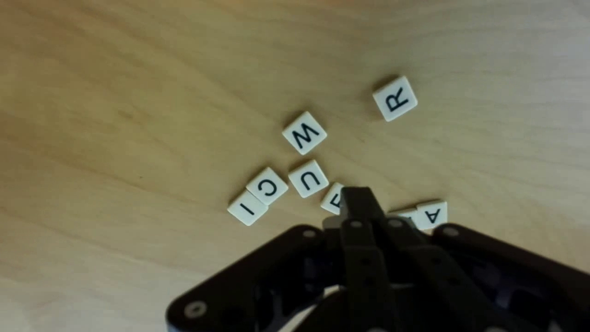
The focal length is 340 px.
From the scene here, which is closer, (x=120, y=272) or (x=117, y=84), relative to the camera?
(x=117, y=84)

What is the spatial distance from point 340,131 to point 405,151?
0.041 metres

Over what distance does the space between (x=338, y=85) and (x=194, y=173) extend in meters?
0.096

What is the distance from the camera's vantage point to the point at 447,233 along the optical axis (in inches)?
4.71

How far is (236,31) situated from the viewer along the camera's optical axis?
0.548 feet

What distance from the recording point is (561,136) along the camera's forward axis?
7.84 inches

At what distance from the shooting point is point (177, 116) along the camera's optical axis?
0.183m

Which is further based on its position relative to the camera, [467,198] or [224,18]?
[467,198]

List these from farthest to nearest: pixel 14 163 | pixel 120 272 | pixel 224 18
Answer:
pixel 120 272 → pixel 14 163 → pixel 224 18

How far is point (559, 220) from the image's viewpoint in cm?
22.4

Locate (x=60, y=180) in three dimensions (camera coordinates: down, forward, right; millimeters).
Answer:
(7, 196, -137)

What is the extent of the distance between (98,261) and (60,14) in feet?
0.487

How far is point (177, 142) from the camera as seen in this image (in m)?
0.190

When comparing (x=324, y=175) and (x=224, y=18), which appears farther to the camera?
(x=324, y=175)

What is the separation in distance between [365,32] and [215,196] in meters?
0.124

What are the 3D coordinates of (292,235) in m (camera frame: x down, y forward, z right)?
(0.024, 0.119, -0.002)

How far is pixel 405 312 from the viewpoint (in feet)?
0.281

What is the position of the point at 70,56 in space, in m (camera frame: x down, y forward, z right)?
(-0.056, 0.169, -0.113)

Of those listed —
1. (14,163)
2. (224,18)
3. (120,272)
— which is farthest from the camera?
(120,272)

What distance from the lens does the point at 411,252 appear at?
0.102 m

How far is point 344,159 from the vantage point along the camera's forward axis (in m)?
0.199

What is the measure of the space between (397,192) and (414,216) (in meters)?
0.020

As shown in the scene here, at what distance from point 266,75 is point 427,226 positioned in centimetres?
13.8
